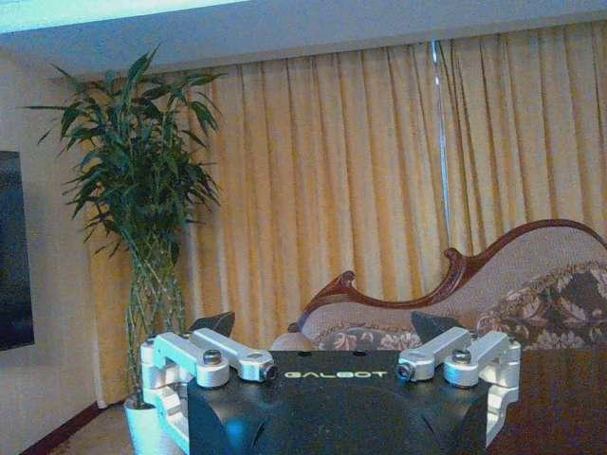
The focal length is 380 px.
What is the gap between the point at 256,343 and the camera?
8.268 ft

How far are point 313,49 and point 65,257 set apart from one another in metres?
2.125

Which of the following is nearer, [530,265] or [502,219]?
[530,265]

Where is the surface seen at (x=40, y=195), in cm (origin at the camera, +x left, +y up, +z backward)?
(162.0, 22.6, -226.4)

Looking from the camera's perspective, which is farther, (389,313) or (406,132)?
(406,132)

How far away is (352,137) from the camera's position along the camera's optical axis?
8.339 feet

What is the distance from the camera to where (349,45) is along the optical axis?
2434 millimetres

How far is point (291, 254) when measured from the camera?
8.424 feet

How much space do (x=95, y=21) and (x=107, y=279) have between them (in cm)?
162.0

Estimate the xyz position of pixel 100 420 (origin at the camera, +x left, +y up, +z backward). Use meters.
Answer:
(1.378, -1.264, -2.486)

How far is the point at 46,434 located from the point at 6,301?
966 mm

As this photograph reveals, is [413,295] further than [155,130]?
Yes

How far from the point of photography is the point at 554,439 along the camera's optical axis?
1.577 ft

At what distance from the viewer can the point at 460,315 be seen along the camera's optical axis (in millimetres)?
1889

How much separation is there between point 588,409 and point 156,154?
1.883 metres

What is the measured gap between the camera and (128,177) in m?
1.815

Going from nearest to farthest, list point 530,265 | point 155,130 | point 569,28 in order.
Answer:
point 530,265, point 155,130, point 569,28

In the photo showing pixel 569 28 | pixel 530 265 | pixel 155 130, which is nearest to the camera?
pixel 530 265

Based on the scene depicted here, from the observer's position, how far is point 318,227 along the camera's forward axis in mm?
2551

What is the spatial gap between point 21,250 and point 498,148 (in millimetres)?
2844

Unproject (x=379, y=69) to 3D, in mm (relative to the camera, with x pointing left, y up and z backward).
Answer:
(-510, 1114, -2541)

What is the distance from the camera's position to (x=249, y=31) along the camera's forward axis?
2.103 m

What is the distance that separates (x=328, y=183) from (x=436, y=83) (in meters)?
0.995
